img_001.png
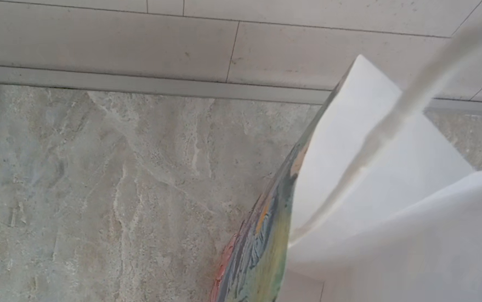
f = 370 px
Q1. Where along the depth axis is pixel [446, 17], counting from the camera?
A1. 17.3 in.

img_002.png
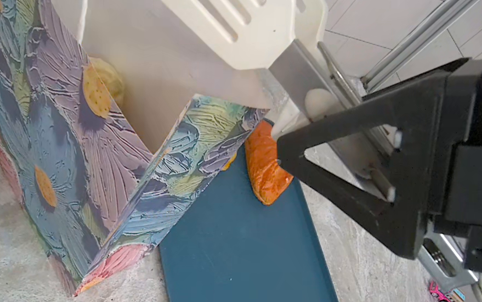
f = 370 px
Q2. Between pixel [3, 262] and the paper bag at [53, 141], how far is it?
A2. 7.1 in.

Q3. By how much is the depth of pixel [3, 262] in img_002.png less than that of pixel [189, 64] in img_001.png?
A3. 4.7 in.

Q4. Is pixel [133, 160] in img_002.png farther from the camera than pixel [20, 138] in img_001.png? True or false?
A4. False.

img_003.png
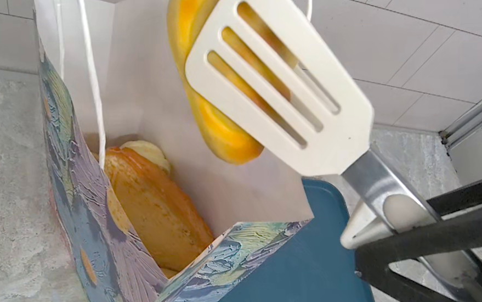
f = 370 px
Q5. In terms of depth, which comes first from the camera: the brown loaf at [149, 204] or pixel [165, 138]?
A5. The brown loaf at [149, 204].

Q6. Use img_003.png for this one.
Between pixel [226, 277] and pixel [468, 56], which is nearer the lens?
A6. Pixel [226, 277].

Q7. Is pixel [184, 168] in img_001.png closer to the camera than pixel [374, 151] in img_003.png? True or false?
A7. False.

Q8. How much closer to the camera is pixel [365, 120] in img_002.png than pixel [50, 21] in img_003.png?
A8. 3.8 in.

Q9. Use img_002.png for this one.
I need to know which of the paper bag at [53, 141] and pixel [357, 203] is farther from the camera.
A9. The paper bag at [53, 141].

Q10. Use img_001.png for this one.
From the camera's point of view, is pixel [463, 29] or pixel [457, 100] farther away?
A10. Pixel [457, 100].

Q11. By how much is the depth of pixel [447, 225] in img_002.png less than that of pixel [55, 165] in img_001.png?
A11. 9.0 in.

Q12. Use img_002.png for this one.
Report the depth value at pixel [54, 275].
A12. 14.5 in.

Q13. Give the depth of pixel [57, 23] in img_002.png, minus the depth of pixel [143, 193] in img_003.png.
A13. -4.8 in.

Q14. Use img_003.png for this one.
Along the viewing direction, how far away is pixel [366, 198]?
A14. 6.9 in.

